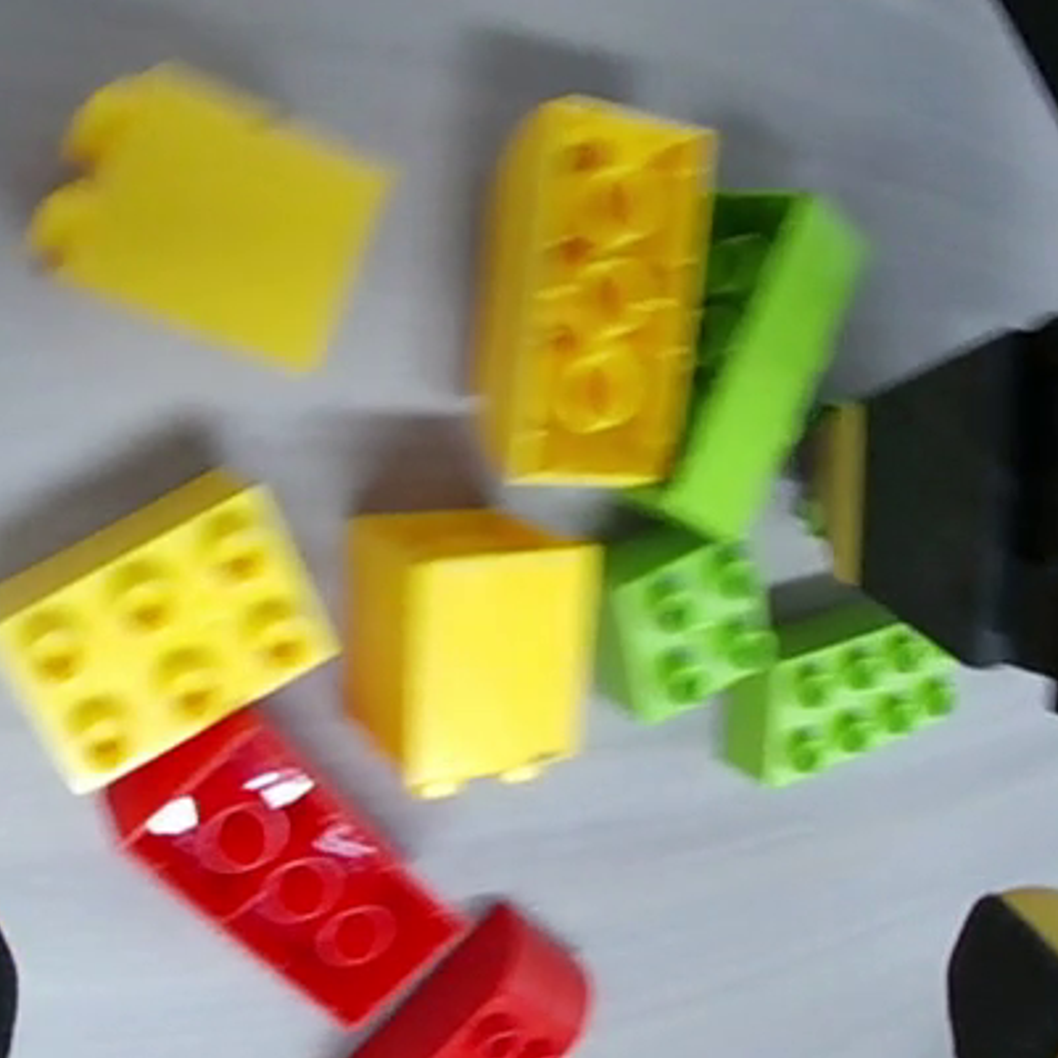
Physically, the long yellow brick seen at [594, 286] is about 6.6 cm in length.
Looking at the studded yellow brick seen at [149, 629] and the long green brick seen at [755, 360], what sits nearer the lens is the studded yellow brick.
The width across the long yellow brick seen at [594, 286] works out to 4.0 cm.
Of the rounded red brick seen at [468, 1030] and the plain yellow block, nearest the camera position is the plain yellow block.
